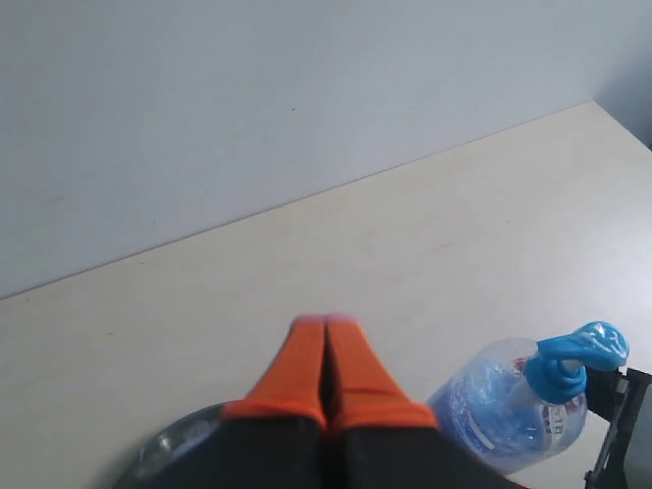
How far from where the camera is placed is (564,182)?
30.16 inches

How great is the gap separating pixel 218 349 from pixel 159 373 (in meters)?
0.060

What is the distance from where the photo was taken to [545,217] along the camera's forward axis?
2.345ft

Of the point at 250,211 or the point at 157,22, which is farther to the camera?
the point at 250,211

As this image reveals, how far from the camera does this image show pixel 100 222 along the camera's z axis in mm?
496

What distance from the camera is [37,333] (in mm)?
494

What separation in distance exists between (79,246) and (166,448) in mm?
214

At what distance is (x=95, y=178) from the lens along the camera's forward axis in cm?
45.1

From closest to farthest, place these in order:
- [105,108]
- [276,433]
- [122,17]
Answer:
1. [276,433]
2. [122,17]
3. [105,108]

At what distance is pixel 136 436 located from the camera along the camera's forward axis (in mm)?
457

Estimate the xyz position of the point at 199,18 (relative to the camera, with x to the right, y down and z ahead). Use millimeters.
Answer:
(-95, -154, 383)

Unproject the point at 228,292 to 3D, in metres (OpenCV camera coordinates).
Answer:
(-0.105, 0.079, 0.555)

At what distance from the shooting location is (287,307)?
0.558 m

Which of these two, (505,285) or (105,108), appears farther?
(505,285)

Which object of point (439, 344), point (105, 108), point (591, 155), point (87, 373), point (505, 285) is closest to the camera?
point (105, 108)

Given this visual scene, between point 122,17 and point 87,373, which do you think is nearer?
point 122,17

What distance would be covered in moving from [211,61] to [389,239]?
0.323 m

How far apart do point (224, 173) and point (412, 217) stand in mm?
264

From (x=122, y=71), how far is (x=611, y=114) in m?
0.985

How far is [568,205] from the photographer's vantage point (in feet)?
2.427

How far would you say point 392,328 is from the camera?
0.567 meters

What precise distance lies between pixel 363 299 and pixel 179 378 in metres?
0.216

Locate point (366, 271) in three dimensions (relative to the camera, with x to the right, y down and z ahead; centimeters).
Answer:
(5.1, 6.0, 60.4)
